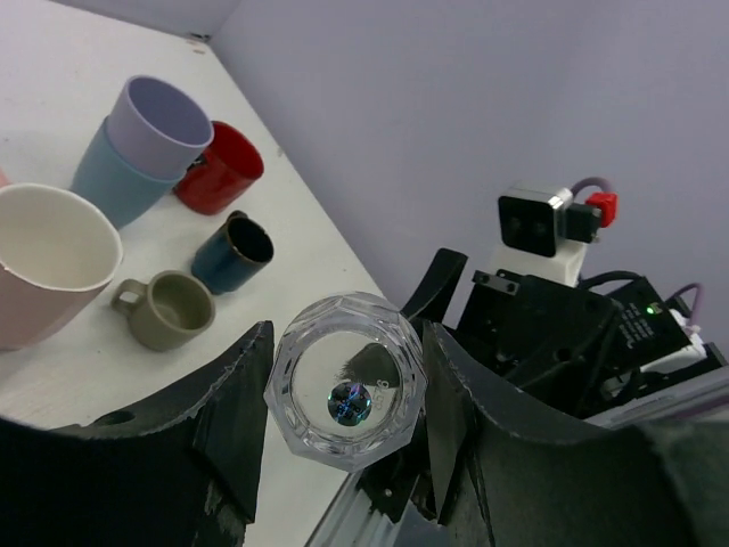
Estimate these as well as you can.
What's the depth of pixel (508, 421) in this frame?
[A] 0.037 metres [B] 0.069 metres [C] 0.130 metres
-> [B] 0.069 metres
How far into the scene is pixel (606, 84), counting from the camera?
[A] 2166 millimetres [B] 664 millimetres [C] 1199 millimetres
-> [B] 664 millimetres
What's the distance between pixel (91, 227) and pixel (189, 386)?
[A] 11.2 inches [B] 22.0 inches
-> [A] 11.2 inches
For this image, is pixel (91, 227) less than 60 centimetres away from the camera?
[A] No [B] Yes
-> [B] Yes
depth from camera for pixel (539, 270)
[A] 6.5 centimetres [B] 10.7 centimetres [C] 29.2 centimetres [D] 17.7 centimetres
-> [C] 29.2 centimetres
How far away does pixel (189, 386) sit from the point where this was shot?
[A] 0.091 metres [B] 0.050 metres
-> [A] 0.091 metres
